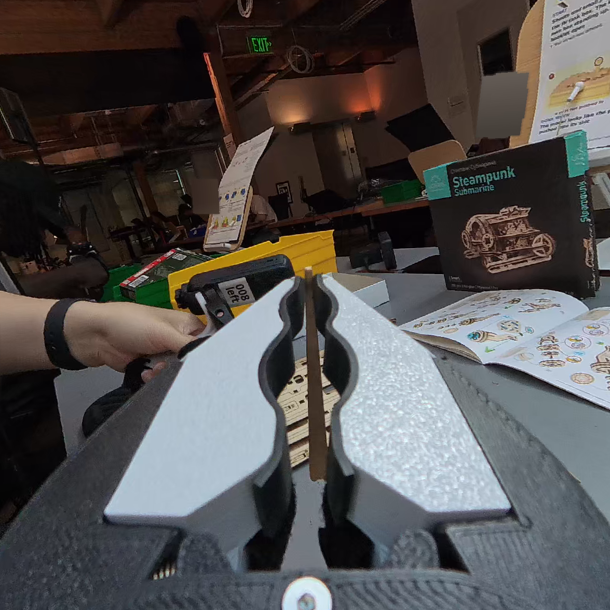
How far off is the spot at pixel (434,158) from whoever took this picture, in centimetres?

The spot at pixel (434,158) lies at roughly 235.3 cm from the camera.

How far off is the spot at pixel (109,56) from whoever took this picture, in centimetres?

The spot at pixel (109,56) lies at roughly 485.0 cm from the camera.

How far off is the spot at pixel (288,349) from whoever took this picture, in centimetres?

The spot at pixel (288,349) lies at roughly 10.6 cm from the camera.

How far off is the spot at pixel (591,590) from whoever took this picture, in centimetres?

The spot at pixel (591,590) lies at roughly 5.3 cm from the camera.

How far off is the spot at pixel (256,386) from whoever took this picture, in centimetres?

The spot at pixel (256,386) lies at roughly 8.8 cm from the camera.

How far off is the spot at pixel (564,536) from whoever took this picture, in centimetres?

The spot at pixel (564,536) lies at roughly 5.9 cm from the camera.

